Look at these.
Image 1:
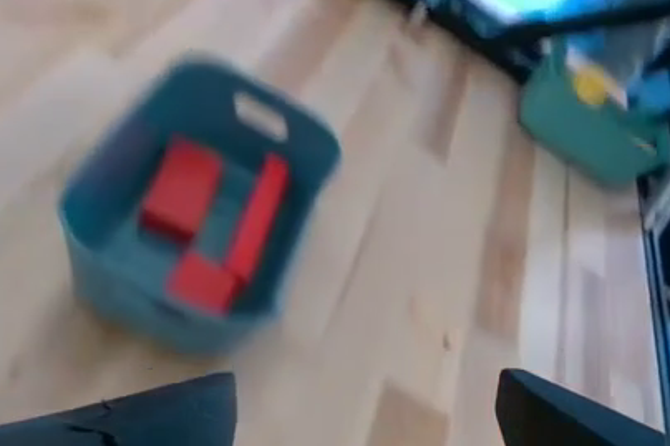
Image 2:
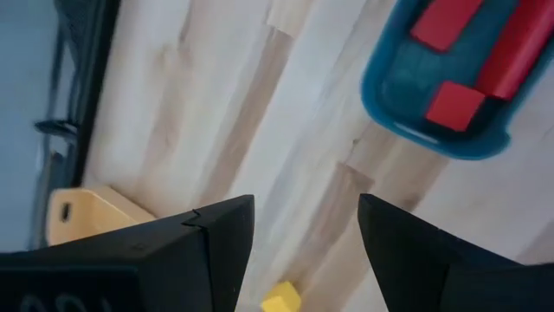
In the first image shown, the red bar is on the left.
